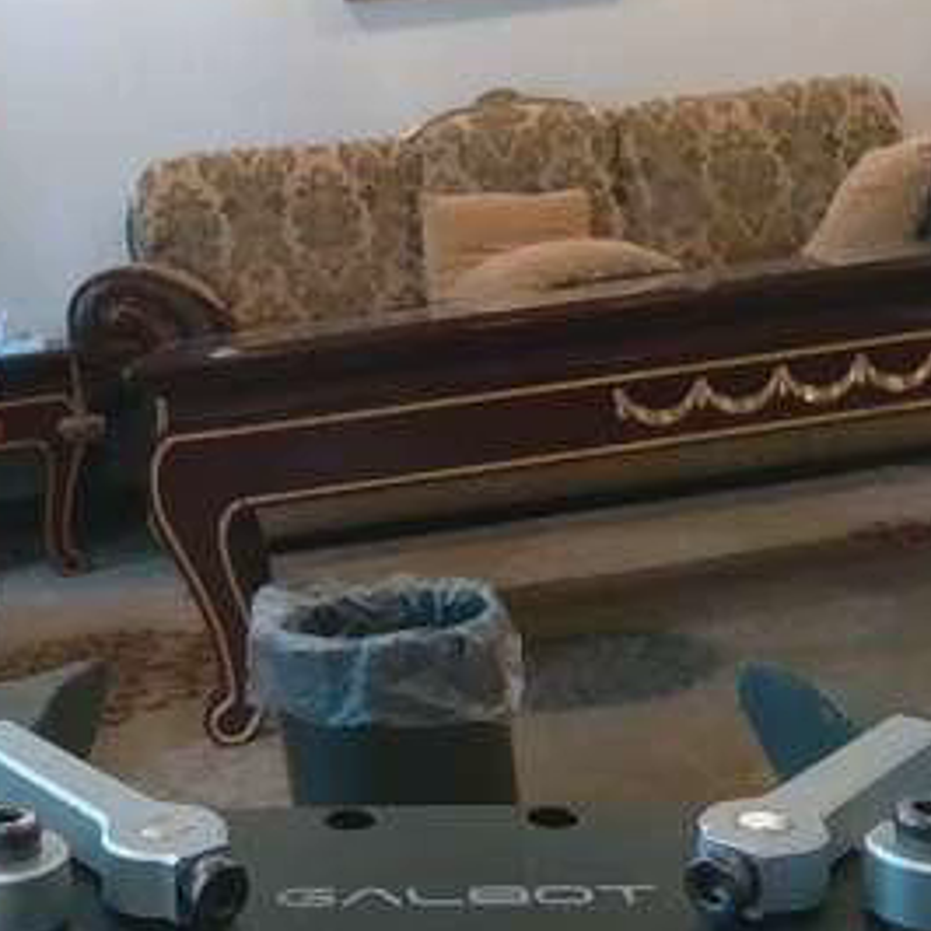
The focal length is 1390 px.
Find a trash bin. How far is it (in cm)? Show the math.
Position in the image: (393, 677)
Edges: (253, 691), (519, 691)
Span in pixels = 519 - 253 = 266 px
Actual span ≈ 24.4 cm
Distance from the camera = focal length * actual span / span in pixels = 1390 * 24.4 / 266 = 127.5 cm
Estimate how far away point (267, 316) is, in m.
3.495
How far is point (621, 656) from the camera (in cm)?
196.9
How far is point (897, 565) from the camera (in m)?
2.272
